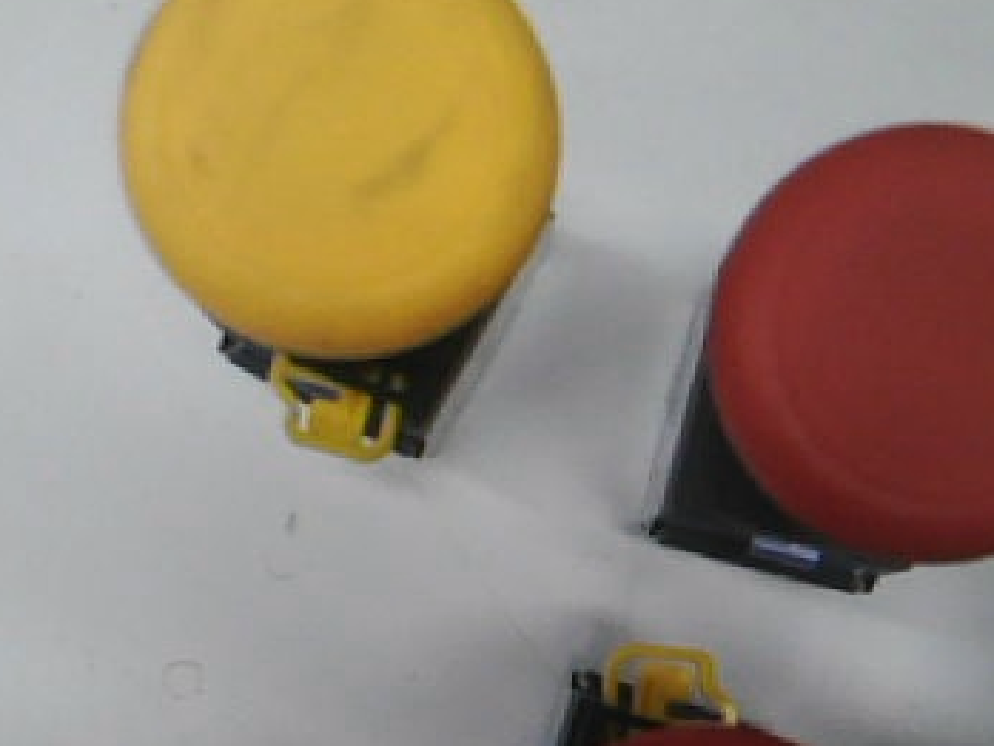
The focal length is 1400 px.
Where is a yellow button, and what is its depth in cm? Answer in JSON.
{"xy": [340, 112], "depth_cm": 12.0}
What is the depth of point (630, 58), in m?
0.198
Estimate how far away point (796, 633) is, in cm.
19.5
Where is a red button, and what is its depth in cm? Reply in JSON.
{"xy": [929, 317], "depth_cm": 12.1}
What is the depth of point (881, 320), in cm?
12.1
